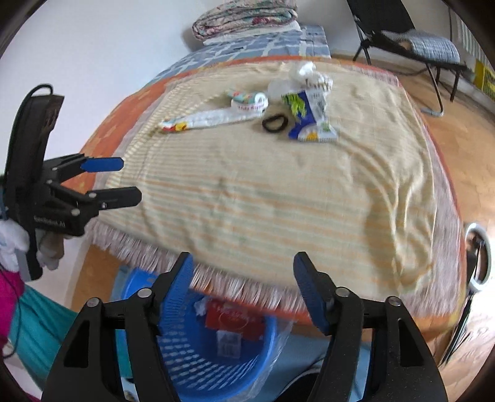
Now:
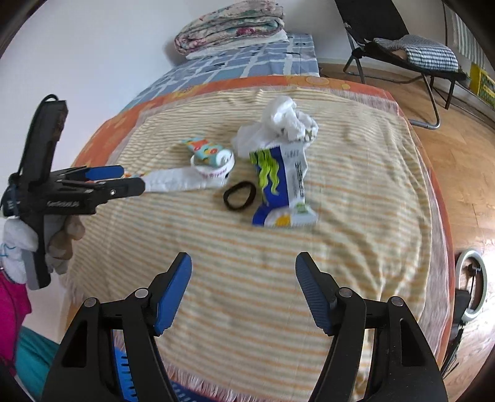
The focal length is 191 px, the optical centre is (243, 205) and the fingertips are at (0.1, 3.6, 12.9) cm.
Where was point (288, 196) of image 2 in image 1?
[314, 119]
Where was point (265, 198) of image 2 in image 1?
[297, 119]
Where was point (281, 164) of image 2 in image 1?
[307, 102]
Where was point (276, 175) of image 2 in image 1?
[303, 109]
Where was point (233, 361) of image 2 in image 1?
[278, 250]
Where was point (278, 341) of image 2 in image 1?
[320, 225]
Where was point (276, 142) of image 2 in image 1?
[302, 89]
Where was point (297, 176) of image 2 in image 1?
[320, 109]
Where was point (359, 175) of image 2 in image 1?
[366, 115]
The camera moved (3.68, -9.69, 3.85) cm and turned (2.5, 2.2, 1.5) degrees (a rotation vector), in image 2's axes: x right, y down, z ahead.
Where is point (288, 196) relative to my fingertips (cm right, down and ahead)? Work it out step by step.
In image 1: (314, 119)
Lens distortion: too large to triangulate
Depth by eye ≈ 18.7 cm
Right of the camera = (x − centre x) × depth / focal length = (288 − 243) × 18.7 / 191 = 4.4 cm
Down from the camera = (y − centre y) × depth / focal length = (196 − 205) × 18.7 / 191 = -0.9 cm
From the fingertips = (right, down, depth) − fingertips = (4.4, -0.9, 18.7) − (0.1, 3.6, 12.9) = (4.3, -4.5, 5.8) cm
Between the fingers? no
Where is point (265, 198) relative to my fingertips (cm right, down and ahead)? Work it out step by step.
In image 1: (297, 119)
Lens distortion: too large to triangulate
Depth by eye ≈ 19.0 cm
Right of the camera = (x − centre x) × depth / focal length = (265 − 243) × 19.0 / 191 = 2.2 cm
Down from the camera = (y − centre y) × depth / focal length = (198 − 205) × 19.0 / 191 = -0.7 cm
From the fingertips = (right, down, depth) − fingertips = (2.2, -0.7, 19.0) − (0.1, 3.6, 12.9) = (2.1, -4.3, 6.1) cm
Between the fingers? no
